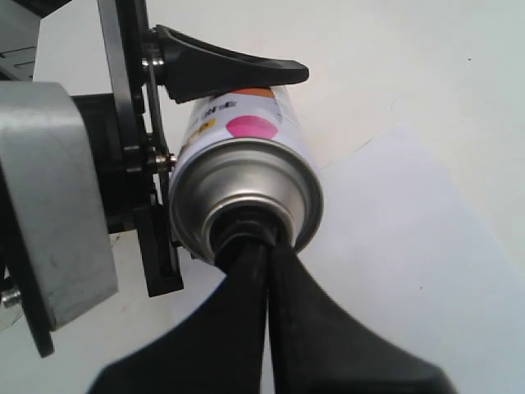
In the wrist camera image, the vertical offset of the can at <247, 176> from the gripper's pointing line is 0.028 metres up.
The fingertips will meet the black nozzle at <236, 220> after a gripper-frame move of 0.009 metres to the left, 0.017 metres up and 0.016 metres forward.
The camera sees the can at <247, 176> at a depth of 0.136 metres.
The lateral shift required before the jaws line up with the can at <247, 176> is 0.006 metres to the left.
